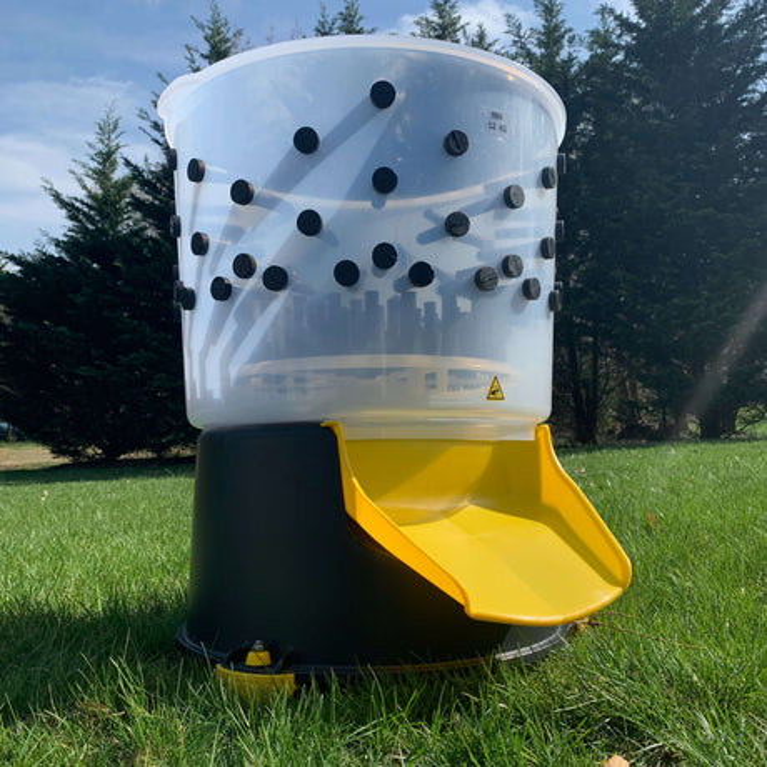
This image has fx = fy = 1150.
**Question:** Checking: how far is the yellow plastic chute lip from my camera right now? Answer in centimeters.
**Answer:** 145 cm

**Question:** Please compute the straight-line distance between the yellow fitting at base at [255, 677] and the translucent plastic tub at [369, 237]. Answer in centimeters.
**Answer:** 53 cm

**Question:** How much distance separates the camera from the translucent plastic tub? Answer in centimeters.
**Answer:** 139 cm

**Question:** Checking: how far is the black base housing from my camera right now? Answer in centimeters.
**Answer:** 135 cm

